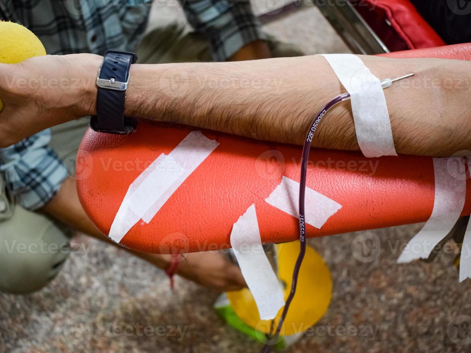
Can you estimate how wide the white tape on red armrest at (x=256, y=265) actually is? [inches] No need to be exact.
Roughly 1in.
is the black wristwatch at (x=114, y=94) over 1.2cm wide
Yes.
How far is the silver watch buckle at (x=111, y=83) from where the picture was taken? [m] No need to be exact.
Roughly 0.48m.
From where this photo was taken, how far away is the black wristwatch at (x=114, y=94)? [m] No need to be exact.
Roughly 0.48m.
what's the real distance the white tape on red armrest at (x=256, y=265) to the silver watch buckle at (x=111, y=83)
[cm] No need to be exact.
Roughly 20cm.
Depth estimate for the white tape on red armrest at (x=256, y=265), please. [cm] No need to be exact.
Roughly 49cm.
